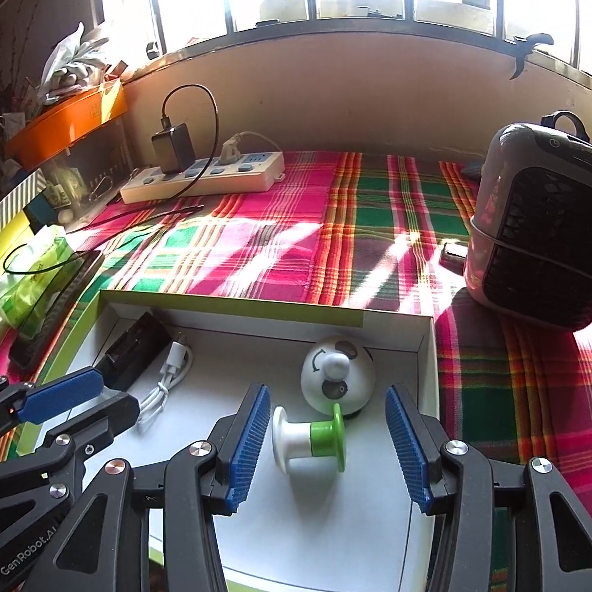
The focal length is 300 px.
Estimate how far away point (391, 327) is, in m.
0.163
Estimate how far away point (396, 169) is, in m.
0.351
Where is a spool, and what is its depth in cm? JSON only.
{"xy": [306, 440], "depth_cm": 12.4}
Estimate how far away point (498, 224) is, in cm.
14.4
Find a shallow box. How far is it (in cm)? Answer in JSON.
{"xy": [317, 538], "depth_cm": 11.4}
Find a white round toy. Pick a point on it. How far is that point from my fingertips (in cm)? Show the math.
Where the fingertips would meet: pixel (327, 398), depth ≈ 12.9 cm
White round toy: pixel (339, 372), depth ≈ 14.7 cm
Forward = object depth - fingertip depth = 14.7 - 12.9 = 1.8 cm
Right of the fingertips ≈ 0.6 cm
Down from the fingertips ≈ -0.9 cm
Straight-line distance = √(forward² + right² + down²) = √(1.8² + 0.6² + (-0.9)²) = 2.1 cm
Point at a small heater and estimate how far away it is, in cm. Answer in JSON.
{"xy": [558, 222], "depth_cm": 12.1}
